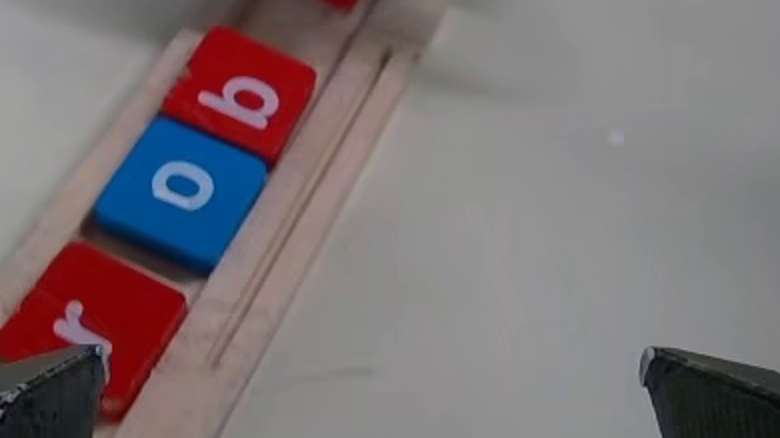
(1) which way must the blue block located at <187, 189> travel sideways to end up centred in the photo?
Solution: right
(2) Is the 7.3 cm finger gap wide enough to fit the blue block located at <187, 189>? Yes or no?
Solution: yes
